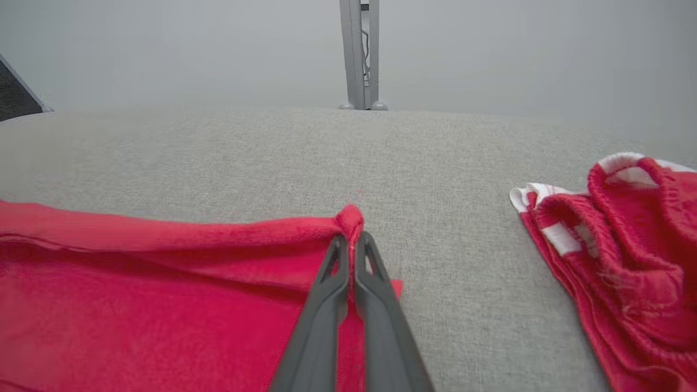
Q: From where the camera is, is the point at 515,195 the more distant one compared to the point at 83,24? True or false?
A: False.
Q: Does the point at 132,47 or the point at 401,228 sit farther from the camera?
A: The point at 132,47.
Q: From the camera, how far is the point at 333,138, in millimetres?
A: 268 mm.
